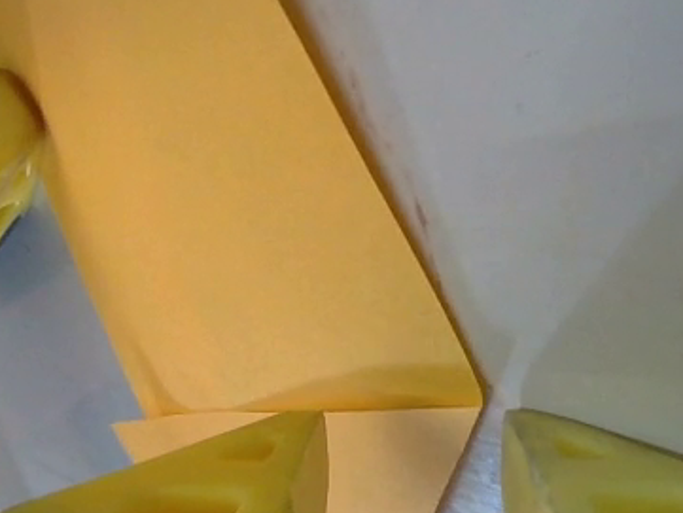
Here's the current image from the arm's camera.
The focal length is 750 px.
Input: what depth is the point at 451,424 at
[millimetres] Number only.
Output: 100
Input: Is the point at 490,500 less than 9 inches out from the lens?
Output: Yes
